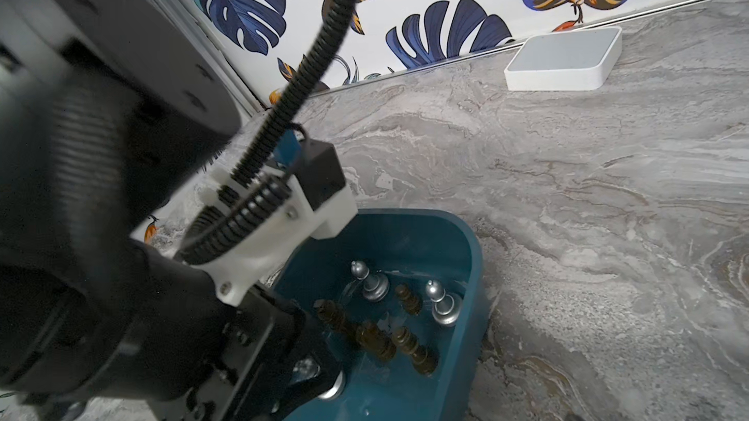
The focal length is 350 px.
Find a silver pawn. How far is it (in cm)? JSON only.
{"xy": [373, 281], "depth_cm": 30.2}
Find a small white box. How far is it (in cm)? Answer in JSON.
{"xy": [570, 59], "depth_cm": 36.3}
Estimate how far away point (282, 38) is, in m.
0.661
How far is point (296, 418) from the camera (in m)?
0.265
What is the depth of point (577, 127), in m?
0.332
